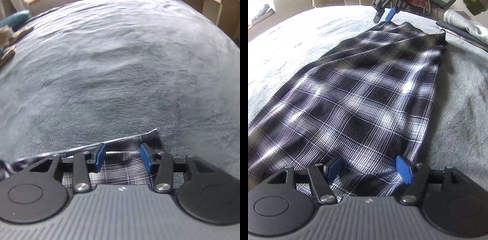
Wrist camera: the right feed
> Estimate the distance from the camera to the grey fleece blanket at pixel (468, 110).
19.4 cm
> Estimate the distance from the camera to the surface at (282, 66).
31.6 cm
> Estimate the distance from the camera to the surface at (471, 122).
18.1 cm
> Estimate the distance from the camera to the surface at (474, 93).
21.6 cm
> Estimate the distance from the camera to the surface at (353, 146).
16.6 cm
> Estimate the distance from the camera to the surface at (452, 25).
39.9 cm
